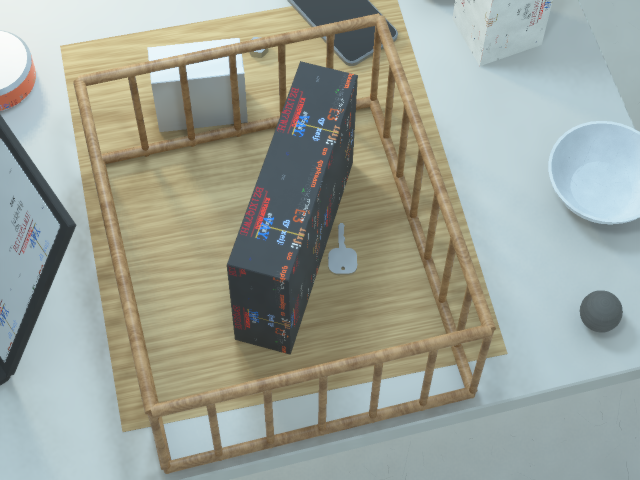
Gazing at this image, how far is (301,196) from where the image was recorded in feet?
3.878

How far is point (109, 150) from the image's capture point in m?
1.385

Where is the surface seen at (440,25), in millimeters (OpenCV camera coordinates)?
(130, -231, 1465)

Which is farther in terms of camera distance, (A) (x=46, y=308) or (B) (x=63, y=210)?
(A) (x=46, y=308)

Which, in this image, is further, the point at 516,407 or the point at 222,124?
the point at 222,124

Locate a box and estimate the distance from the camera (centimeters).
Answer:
(293, 208), 117.6 centimeters

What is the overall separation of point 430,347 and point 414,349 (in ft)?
0.045

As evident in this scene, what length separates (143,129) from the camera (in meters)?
1.339

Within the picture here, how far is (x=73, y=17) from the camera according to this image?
146.5 cm

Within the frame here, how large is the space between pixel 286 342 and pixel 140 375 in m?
0.189

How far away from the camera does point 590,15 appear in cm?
233.1

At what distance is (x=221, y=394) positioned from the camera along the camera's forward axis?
3.612 feet

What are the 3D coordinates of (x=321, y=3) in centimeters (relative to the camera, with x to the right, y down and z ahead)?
(0.2, -25.5, 146.7)

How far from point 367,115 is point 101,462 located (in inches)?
17.67

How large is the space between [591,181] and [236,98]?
365 mm

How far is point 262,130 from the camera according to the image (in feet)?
4.589

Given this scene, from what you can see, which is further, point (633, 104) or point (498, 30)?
point (633, 104)

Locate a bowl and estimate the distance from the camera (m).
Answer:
(598, 171), 1.375 m

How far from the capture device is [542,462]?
6.400 ft
